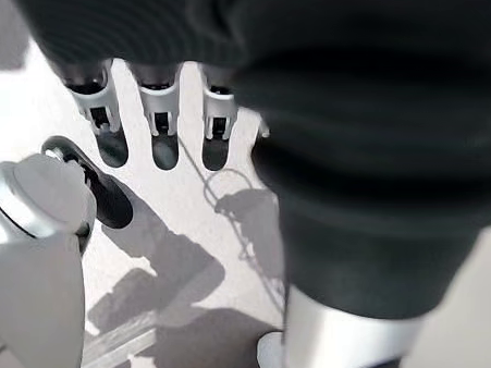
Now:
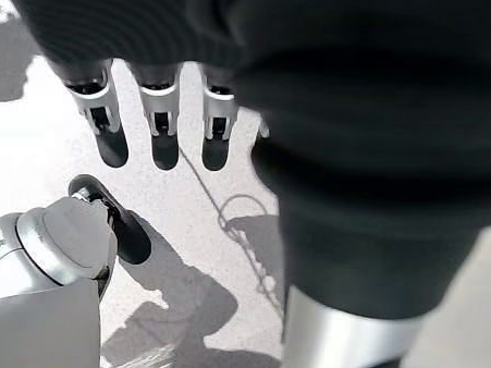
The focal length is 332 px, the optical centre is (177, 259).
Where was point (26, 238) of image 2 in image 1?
out of view
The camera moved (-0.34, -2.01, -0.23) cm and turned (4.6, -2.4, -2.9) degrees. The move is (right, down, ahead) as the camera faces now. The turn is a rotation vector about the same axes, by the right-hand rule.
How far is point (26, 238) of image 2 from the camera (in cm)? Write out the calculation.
In image 1: out of view, so can't triangulate
Depth ~ 25.7 cm
